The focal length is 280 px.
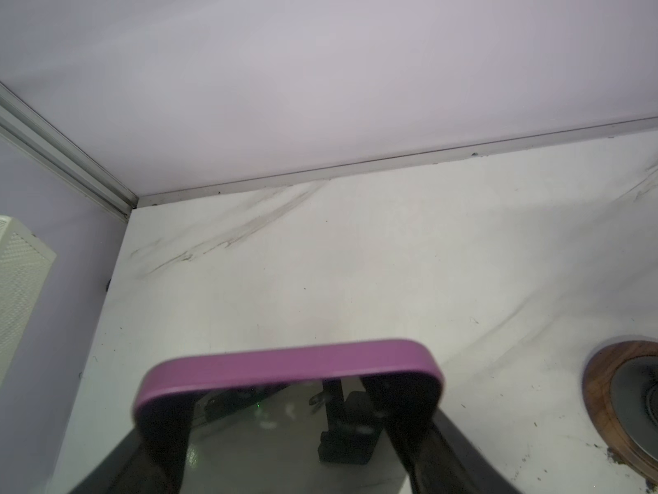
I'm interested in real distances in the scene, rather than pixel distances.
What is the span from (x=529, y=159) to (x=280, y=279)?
0.305 m

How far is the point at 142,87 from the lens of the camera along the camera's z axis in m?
0.279

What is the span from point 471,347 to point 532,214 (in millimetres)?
146

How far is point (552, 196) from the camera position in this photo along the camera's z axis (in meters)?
0.314

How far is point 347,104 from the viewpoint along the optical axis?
1.033ft

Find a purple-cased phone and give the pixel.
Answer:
(288,361)

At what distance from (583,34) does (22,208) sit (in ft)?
2.010

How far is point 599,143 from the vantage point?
33.0cm

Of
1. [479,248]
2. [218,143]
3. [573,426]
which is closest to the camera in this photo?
[573,426]

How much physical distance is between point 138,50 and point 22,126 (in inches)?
7.21

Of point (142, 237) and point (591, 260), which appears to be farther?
point (142, 237)

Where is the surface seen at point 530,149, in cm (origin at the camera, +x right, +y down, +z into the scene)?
(22.3, -10.3, 34.0)

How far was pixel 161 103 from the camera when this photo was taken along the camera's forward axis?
0.296 metres

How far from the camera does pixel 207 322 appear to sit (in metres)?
0.312

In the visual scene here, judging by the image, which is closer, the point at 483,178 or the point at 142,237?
the point at 483,178

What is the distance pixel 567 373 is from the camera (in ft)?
0.827

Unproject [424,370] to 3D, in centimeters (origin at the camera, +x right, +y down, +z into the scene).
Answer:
(1.9, 2.3, 5.9)

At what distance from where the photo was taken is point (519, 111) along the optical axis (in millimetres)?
338
